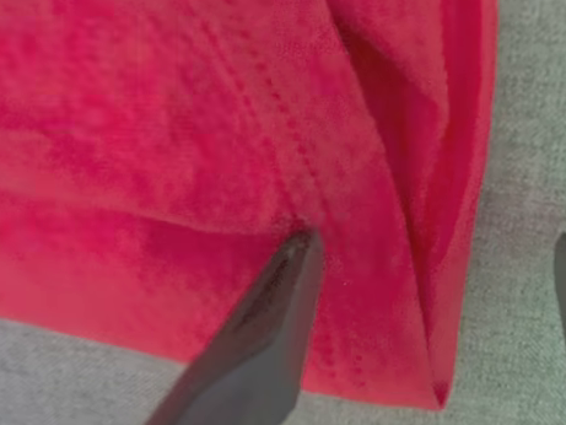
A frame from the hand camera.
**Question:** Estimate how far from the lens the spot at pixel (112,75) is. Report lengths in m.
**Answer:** 0.106 meters.

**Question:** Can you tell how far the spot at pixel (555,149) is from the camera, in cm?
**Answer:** 9.3 centimeters.

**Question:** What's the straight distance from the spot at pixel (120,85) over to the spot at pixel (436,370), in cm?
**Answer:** 7.3 centimeters.

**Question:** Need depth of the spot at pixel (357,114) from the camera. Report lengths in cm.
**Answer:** 9.2 centimeters.

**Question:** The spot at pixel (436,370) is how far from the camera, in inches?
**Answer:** 4.4 inches.

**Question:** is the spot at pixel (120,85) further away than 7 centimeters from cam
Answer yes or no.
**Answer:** Yes.

